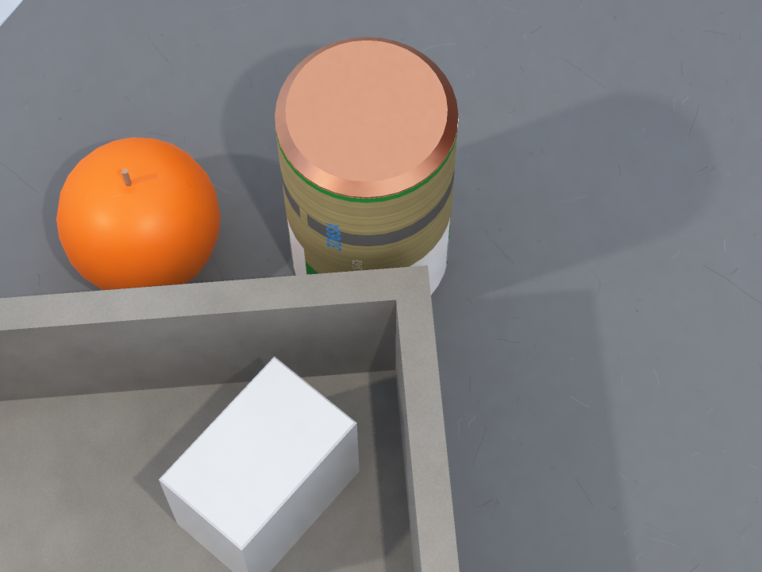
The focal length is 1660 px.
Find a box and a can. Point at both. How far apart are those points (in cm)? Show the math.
Box: pixel (263, 470), depth ≈ 60.0 cm
Can: pixel (367, 159), depth ≈ 58.4 cm
Difference in the image plane ≈ 11.8 cm
Depth difference = 60.0 - 58.4 = 1.6 cm
Distance = √(difference in the image plane² + depth difference²) = √(11.8² + 1.6²) = 11.9 cm
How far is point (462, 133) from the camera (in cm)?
72.8
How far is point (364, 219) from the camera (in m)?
0.599
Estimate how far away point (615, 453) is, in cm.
66.8
